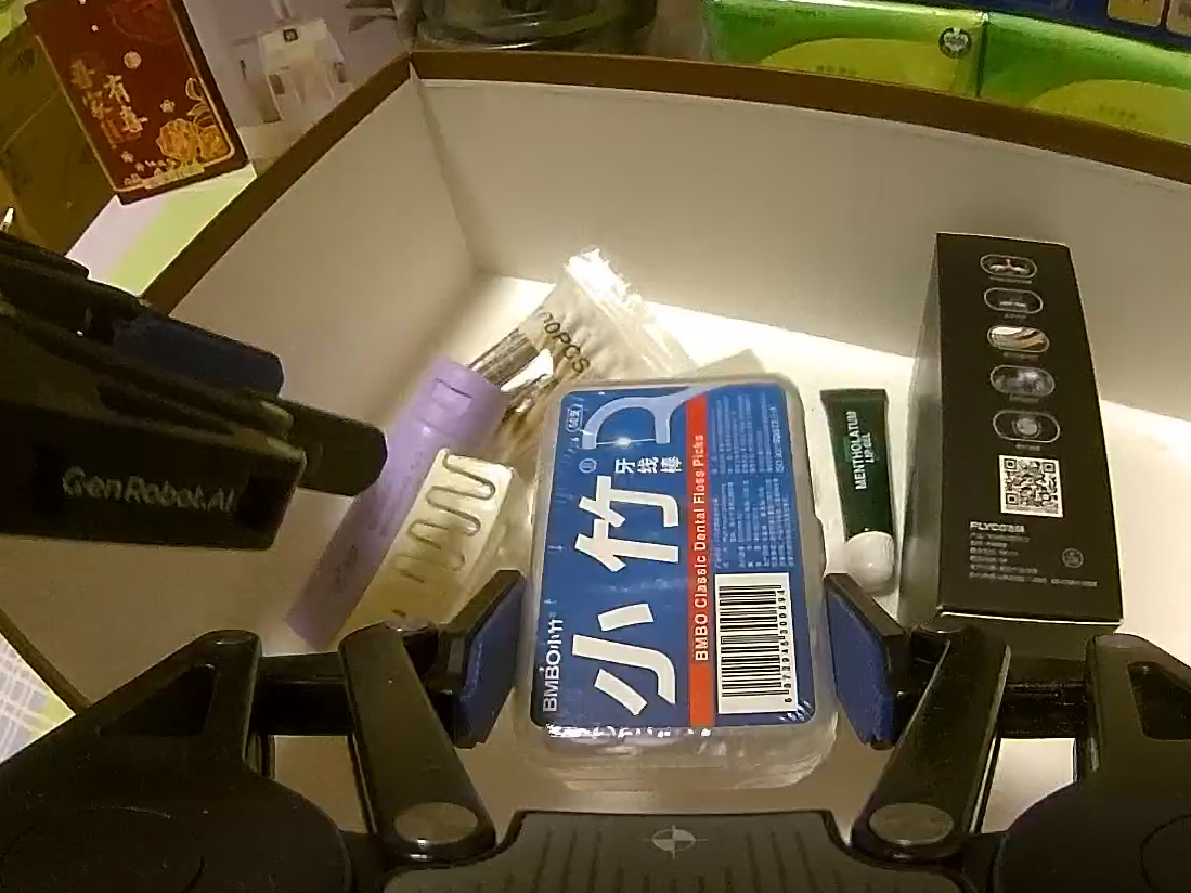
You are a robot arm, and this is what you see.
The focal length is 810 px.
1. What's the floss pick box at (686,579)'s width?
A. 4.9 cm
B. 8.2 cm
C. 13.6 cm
A. 4.9 cm
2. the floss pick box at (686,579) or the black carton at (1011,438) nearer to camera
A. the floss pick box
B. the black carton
A. the floss pick box
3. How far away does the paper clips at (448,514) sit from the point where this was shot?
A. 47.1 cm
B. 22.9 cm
B. 22.9 cm
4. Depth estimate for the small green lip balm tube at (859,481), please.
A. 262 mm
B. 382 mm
A. 262 mm
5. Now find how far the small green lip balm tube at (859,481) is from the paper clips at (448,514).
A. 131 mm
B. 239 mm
A. 131 mm
